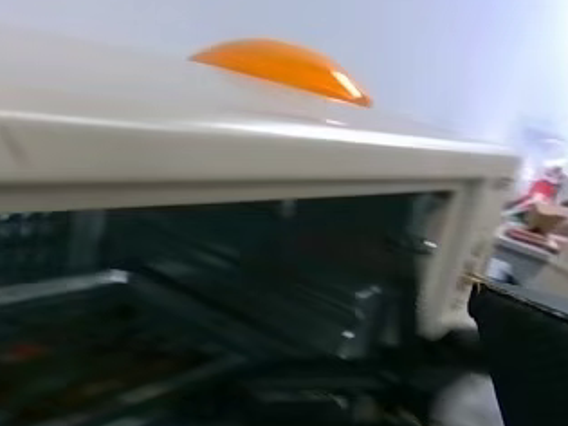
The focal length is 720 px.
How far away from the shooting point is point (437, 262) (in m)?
0.30

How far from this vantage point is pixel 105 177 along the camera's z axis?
11.9cm

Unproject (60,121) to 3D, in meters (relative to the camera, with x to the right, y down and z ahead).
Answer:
(-0.035, -0.014, 0.108)

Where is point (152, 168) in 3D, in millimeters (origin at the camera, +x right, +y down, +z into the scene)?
(-24, -8, 127)

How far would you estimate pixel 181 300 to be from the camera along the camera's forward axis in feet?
1.43

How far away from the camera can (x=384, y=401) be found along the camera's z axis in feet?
0.90

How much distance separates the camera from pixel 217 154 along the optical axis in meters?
0.14

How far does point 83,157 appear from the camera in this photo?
0.370ft

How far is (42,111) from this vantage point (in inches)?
4.24

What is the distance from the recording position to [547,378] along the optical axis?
0.287 ft

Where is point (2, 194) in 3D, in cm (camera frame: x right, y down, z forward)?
(-4.3, -0.3, 10.4)

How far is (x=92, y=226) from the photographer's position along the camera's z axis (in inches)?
17.18
